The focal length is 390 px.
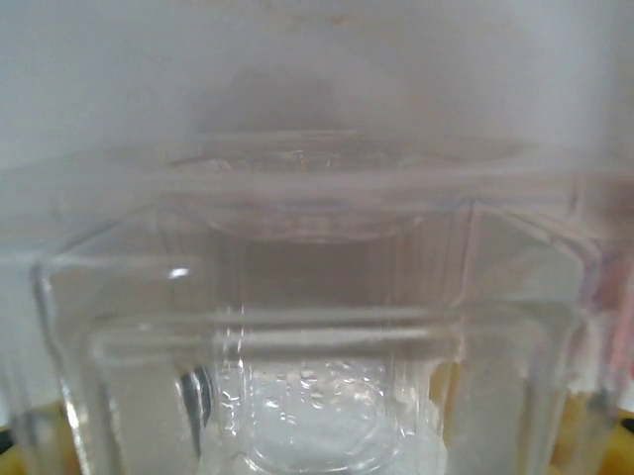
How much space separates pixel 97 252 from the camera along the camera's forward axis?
0.087m

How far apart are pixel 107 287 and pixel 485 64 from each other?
95 mm

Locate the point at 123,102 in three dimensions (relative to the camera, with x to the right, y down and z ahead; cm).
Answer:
(-3.7, -2.5, 7.3)

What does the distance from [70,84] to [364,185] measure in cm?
6.0

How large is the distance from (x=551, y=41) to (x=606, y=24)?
13 mm

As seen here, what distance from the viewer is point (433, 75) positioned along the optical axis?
0.261ft

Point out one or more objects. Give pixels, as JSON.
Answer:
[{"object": "clear ridged bottle", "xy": [317, 327]}]

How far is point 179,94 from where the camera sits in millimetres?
74

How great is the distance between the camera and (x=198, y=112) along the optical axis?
0.075m

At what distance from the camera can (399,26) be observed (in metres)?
0.076

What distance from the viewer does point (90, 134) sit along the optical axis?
0.074 meters

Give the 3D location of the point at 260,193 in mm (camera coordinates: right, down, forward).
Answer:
(-12, -9, 83)

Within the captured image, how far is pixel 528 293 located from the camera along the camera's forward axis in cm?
9.8

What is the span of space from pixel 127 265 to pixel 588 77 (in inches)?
4.35

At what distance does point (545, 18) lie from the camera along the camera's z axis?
0.262 feet
